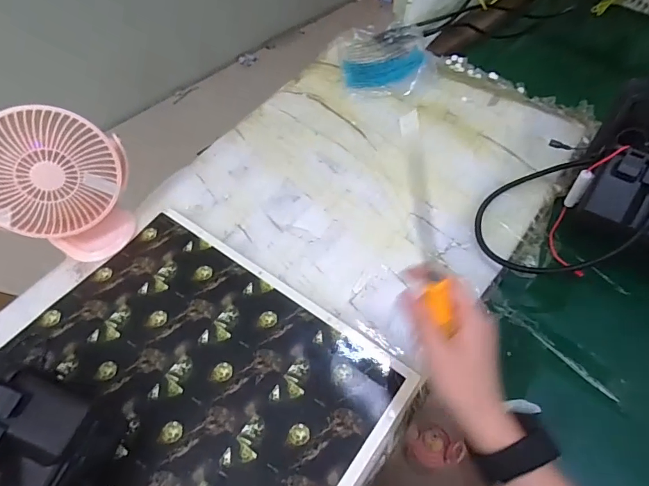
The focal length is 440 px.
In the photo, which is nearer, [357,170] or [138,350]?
[138,350]

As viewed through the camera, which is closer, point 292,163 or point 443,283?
point 443,283

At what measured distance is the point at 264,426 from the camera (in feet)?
1.426

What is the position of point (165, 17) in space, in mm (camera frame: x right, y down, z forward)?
(-659, -934, 1831)

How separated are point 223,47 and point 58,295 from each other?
182.7cm

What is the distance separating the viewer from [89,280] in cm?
53.4

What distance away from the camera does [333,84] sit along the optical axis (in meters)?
0.708

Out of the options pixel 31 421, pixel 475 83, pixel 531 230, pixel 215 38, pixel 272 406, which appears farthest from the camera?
pixel 215 38

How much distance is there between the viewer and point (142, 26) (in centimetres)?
176.6

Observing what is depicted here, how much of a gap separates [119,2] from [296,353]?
5.736 ft

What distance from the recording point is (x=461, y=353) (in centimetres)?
35.6

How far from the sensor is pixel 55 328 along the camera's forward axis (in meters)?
0.497

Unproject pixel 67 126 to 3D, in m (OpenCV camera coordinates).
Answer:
(-0.286, -0.130, 0.493)

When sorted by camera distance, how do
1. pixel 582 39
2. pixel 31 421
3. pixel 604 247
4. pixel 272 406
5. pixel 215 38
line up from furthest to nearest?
1. pixel 215 38
2. pixel 582 39
3. pixel 604 247
4. pixel 272 406
5. pixel 31 421

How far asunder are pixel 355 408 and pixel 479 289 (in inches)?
7.69

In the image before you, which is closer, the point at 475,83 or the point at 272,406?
the point at 272,406

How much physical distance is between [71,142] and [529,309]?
0.561 m

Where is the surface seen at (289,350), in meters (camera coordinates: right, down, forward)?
(-0.037, 0.114, 0.472)

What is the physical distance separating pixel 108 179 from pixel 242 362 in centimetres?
27.5

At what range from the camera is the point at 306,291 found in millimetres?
510

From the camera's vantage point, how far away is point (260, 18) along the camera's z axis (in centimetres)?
214.3

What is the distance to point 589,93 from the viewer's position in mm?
961

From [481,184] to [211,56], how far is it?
1.806 m
